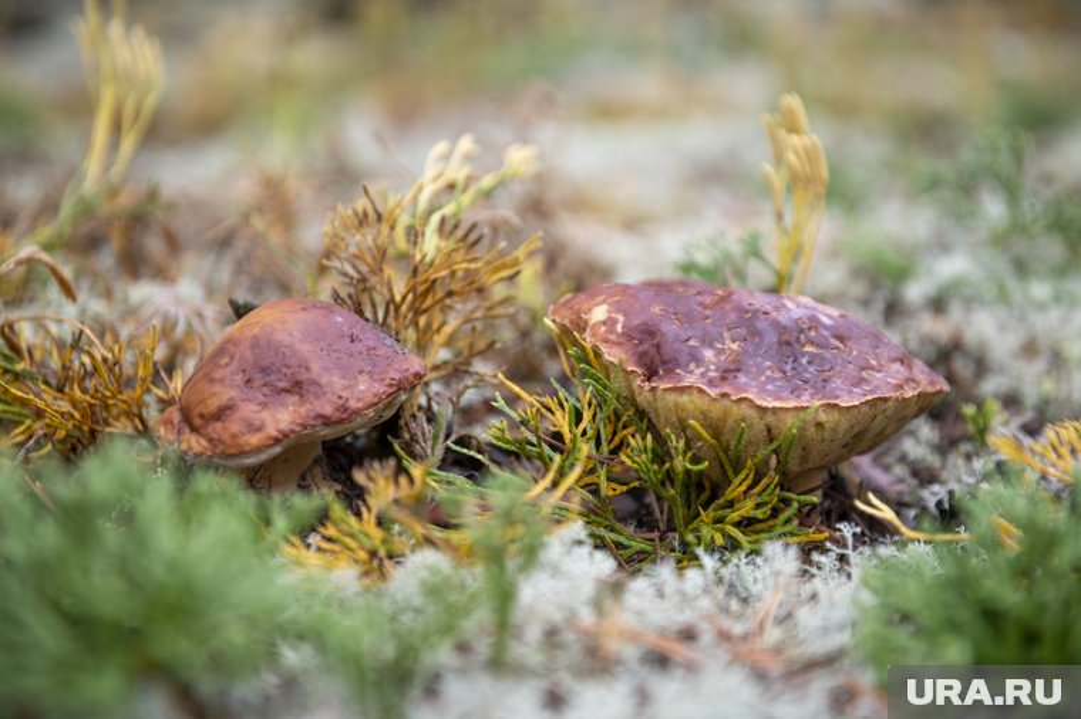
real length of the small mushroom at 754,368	11.4cm
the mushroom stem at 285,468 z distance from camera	31.5cm
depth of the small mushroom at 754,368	30.0cm
